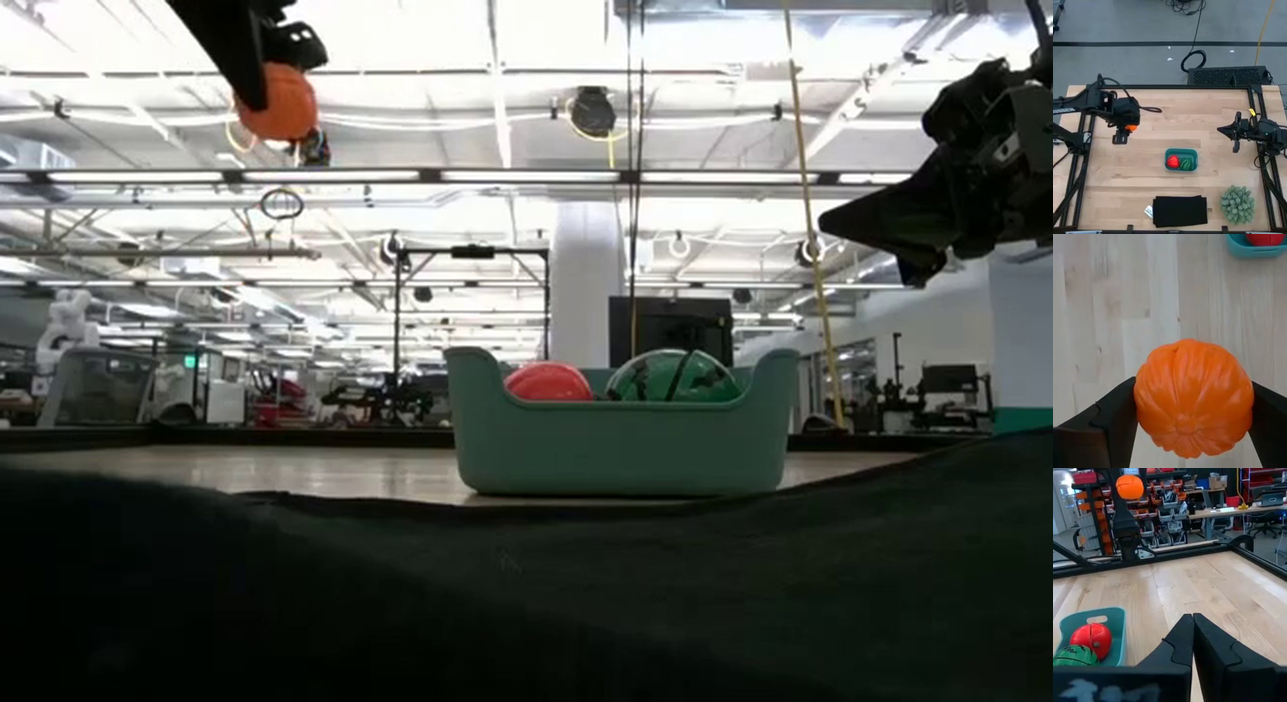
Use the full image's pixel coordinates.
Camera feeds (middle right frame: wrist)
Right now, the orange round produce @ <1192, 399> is 1.5 in from the gripper tips.
